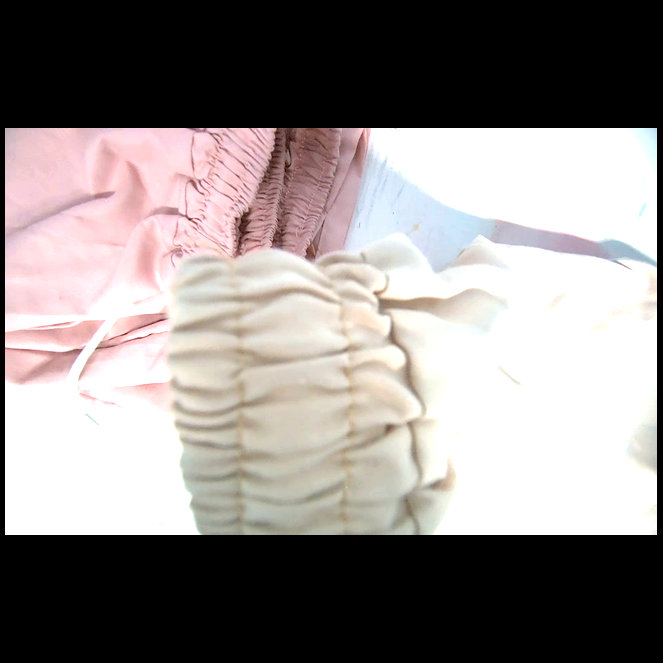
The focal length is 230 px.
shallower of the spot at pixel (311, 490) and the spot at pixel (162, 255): spot at pixel (311, 490)
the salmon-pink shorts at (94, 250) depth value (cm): 13
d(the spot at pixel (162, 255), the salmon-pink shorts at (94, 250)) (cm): 4
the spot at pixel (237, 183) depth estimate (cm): 12
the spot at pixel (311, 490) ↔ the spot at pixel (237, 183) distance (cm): 14
